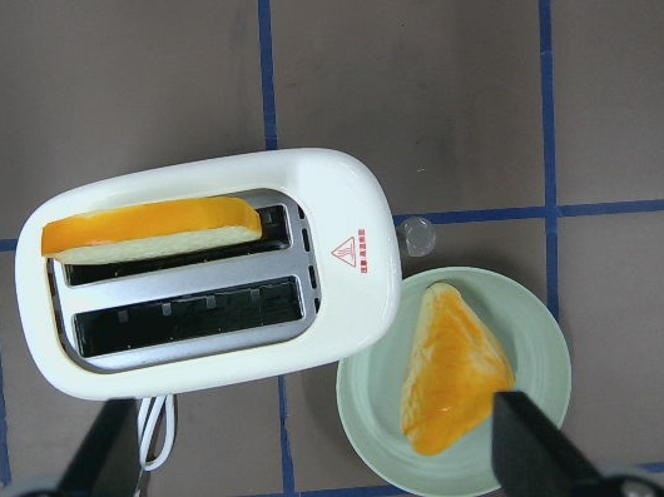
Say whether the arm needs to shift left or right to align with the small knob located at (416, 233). right
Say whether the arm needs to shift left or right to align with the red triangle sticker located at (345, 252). right
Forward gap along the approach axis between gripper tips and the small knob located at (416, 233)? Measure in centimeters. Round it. approximately 20 centimeters
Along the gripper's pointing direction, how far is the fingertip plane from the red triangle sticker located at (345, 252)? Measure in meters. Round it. approximately 0.17 meters
